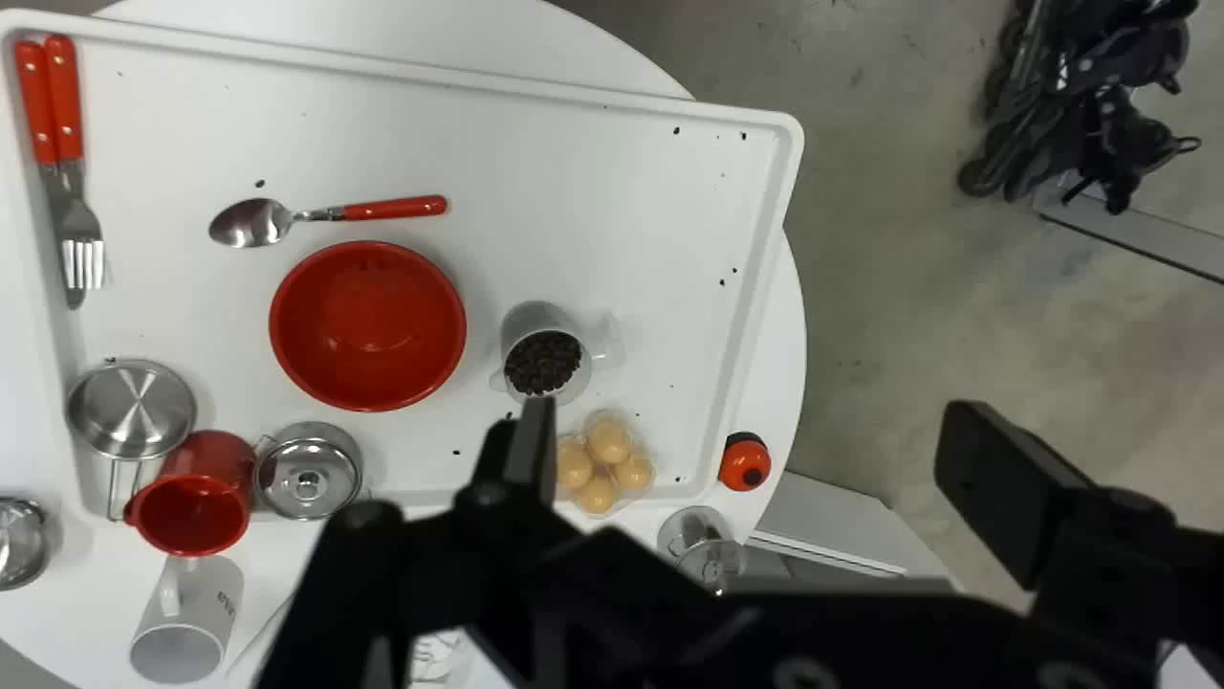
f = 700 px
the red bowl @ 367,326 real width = 0.165m
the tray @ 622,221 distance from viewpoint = 0.678m
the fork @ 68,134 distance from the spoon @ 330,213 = 0.190m
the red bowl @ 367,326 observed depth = 0.648m
